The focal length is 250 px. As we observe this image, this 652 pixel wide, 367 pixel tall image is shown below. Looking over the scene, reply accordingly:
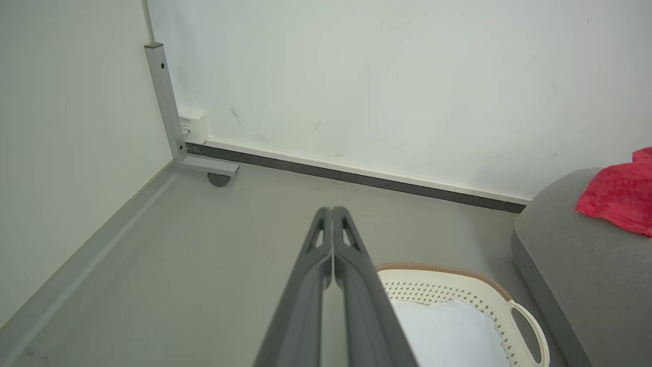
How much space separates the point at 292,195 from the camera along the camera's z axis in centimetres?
81.1

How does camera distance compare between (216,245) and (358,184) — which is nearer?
(216,245)

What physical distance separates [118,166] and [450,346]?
78.4 cm

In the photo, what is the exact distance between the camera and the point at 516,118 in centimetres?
71.0

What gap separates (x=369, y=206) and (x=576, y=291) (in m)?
0.528

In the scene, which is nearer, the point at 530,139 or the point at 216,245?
the point at 216,245

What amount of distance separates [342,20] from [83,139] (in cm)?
62.0

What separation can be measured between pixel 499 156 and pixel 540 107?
6.77 inches

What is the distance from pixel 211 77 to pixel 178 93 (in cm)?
13.5

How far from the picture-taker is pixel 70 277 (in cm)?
47.9

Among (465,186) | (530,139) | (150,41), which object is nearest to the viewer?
(150,41)

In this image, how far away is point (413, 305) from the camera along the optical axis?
527mm

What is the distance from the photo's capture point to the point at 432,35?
612 millimetres

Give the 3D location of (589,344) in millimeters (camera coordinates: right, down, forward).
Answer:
(494, 283, 432)

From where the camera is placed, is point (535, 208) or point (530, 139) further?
point (530, 139)

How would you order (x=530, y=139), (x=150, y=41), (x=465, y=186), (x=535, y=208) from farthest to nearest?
(x=465, y=186), (x=530, y=139), (x=535, y=208), (x=150, y=41)

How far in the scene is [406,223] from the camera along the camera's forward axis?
2.587 ft

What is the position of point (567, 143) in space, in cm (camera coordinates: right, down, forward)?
(74.8, -15.5, 73.7)

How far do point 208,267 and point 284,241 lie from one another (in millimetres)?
192

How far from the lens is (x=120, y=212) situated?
22.32 inches

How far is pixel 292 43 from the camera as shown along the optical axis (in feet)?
2.157

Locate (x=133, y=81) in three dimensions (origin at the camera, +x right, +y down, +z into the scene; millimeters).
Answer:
(-426, -249, 531)

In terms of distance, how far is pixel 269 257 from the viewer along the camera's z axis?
2.030 feet
